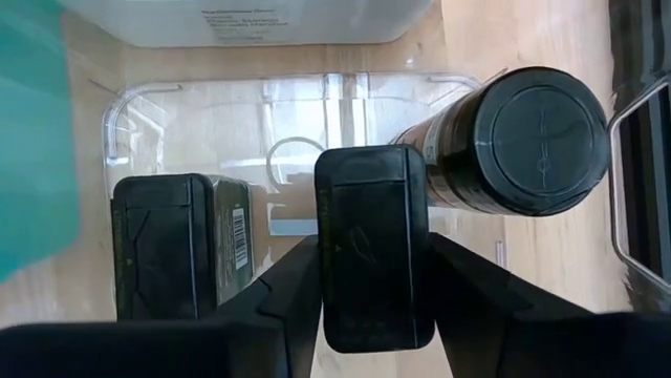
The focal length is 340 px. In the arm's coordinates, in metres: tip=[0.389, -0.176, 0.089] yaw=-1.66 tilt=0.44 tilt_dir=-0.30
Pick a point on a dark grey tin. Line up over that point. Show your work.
Dark grey tin: pixel (373, 210)
Spot straight below the gripper: (370, 248)
Error right in the image ~ -0.002 m
Error up in the image ~ 0.012 m
Image right, in the arm's axes = (cos(yaw), sin(yaw)) = (cos(-1.66), sin(-1.66)) = (-0.089, -0.996)
Image up, in the arm's axes = (-sin(yaw), cos(yaw)) = (0.996, -0.089)
Move = error right * image right + error up * image up = -0.002 * (-0.089, -0.996) + 0.012 * (0.996, -0.089) = (0.012, 0.001) m
Target = tip + move = (0.389, -0.176) + (0.012, 0.001) = (0.401, -0.175) m
Distance to move = sqrt(0.012**2 + 0.001**2) = 0.012 m
Lined up to begin with (within 0.02 m)? 0.012 < 0.02, so yes
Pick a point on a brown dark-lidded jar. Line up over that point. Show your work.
Brown dark-lidded jar: pixel (524, 142)
Spot straight below the gripper: (370, 248)
Error right in the image ~ 0.044 m
Error up in the image ~ 0.032 m
Image right, in the arm's axes = (cos(yaw), sin(yaw)) = (cos(-1.66), sin(-1.66)) = (-0.089, -0.996)
Image up, in the arm's axes = (-sin(yaw), cos(yaw)) = (0.996, -0.089)
Move = error right * image right + error up * image up = 0.044 * (-0.089, -0.996) + 0.032 * (0.996, -0.089) = (0.028, -0.047) m
Target = tip + move = (0.389, -0.176) + (0.028, -0.047) = (0.417, -0.223) m
Distance to move = sqrt(0.028**2 + (-0.047)**2) = 0.055 m
Lined up to begin with (within 0.02 m)? 0.055 >= 0.02, so no
